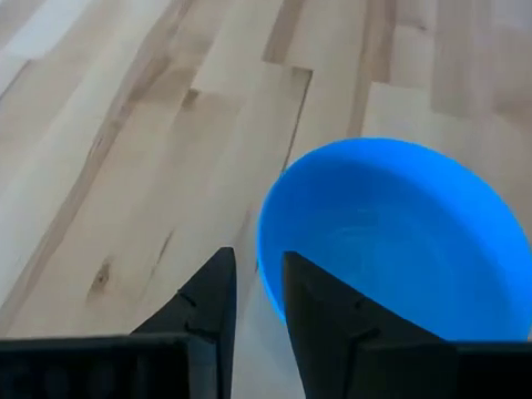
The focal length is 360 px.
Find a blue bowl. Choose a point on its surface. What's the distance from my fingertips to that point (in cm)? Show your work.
Where the fingertips would meet: pixel (262, 265), depth ~ 11.0 cm
Blue bowl: pixel (377, 206), depth ~ 19.5 cm
Ahead = object depth - fingertip depth = 19.5 - 11.0 = 8.5 cm
Right of the fingertips ~ 7.1 cm
Down from the fingertips ~ -1.7 cm
Total distance = sqrt(ahead**2 + right**2 + down**2) = sqrt(8.5**2 + 7.1**2 + (-1.7)**2) = 11.2 cm
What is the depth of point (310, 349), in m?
0.079
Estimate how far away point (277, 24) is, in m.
0.307
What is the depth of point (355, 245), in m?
0.196
